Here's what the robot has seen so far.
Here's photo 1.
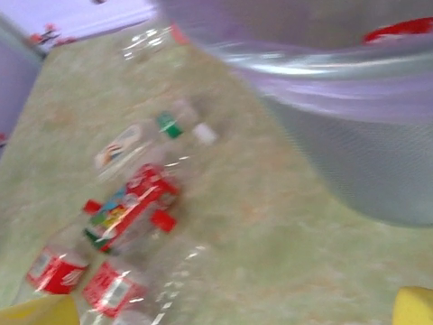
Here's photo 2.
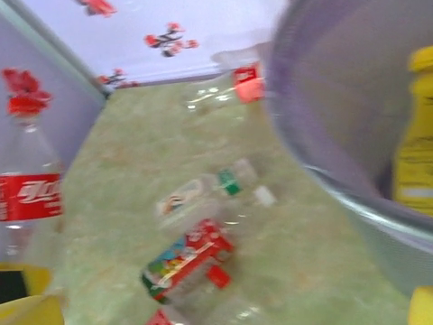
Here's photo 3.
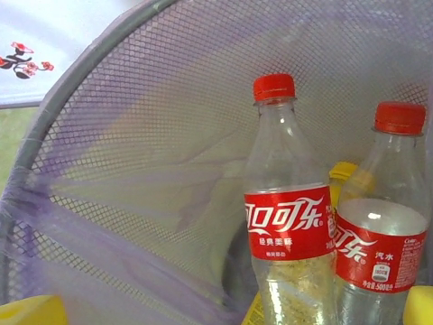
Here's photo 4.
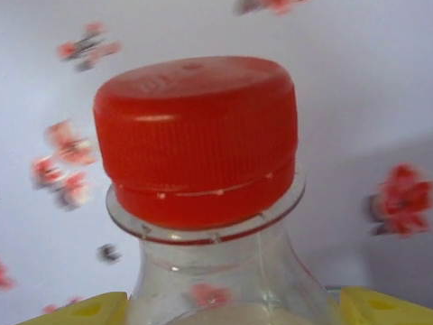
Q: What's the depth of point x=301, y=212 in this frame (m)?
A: 0.480 meters
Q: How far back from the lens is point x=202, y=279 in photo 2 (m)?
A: 0.468 meters
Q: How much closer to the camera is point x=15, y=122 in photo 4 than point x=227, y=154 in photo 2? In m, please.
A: 0.115 meters
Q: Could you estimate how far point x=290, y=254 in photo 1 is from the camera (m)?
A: 0.374 meters
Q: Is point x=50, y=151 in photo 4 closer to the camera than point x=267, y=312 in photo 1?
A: no
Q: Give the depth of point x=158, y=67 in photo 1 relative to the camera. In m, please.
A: 0.614 meters
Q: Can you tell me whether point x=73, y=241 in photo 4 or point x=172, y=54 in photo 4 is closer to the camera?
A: point x=172, y=54 in photo 4
